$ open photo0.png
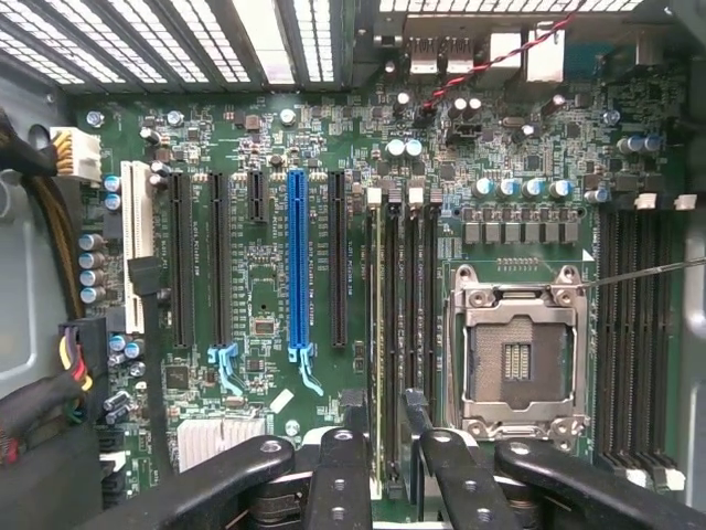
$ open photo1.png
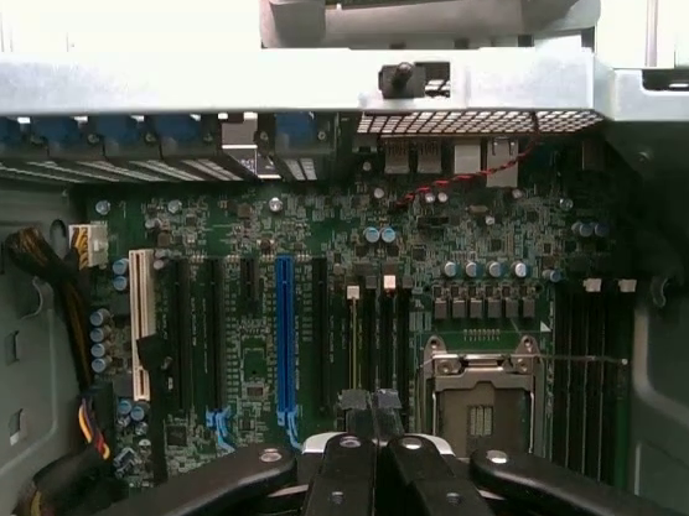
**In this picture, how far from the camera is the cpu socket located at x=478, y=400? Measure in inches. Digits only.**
11.6

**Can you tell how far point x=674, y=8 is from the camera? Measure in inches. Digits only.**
11.9

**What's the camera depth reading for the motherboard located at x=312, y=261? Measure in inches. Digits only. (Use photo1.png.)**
11.0

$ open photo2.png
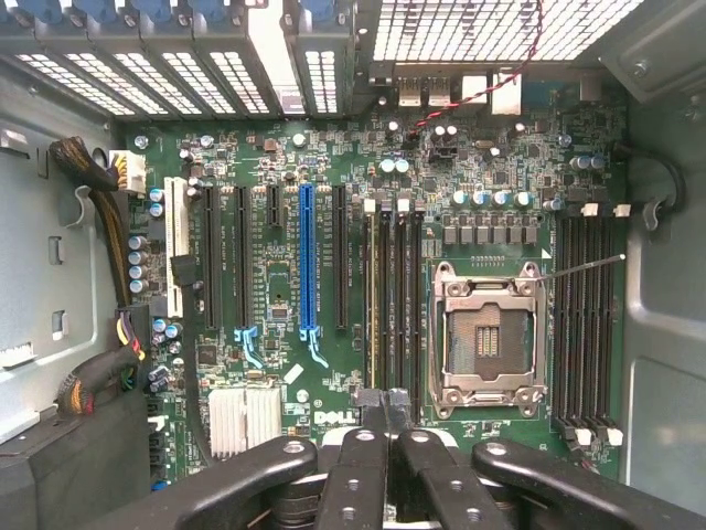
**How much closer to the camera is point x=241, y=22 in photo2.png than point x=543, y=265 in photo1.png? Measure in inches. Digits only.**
4.9

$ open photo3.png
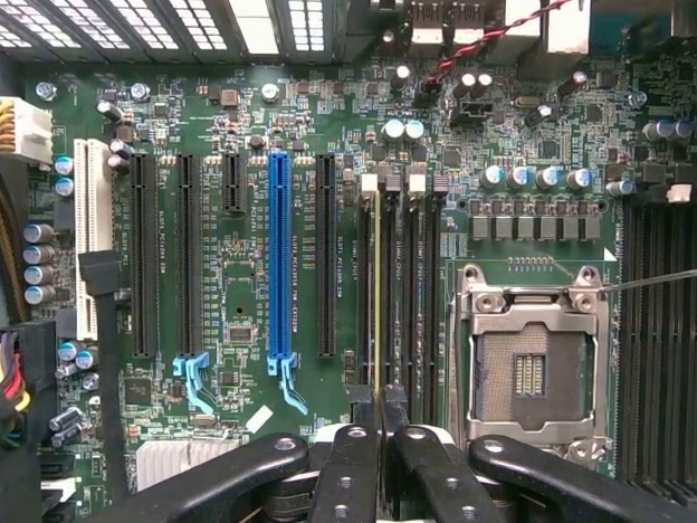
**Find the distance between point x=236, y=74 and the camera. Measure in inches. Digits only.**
7.9

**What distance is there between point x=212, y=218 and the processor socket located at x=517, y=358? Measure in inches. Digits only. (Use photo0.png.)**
7.0

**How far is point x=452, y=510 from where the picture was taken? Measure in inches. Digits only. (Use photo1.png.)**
3.1

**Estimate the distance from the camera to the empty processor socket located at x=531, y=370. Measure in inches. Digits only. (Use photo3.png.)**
8.2

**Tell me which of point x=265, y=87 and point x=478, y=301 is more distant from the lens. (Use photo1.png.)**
point x=478, y=301

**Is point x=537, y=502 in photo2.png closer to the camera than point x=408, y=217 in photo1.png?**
yes

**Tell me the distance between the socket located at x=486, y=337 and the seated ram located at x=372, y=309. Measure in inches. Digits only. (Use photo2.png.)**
3.1

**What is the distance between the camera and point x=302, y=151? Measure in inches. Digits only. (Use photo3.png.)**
8.0

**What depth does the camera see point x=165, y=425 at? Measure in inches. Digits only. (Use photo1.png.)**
11.5

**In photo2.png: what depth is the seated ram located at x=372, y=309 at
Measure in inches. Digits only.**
11.0

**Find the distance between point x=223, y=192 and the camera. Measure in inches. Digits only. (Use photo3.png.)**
7.7

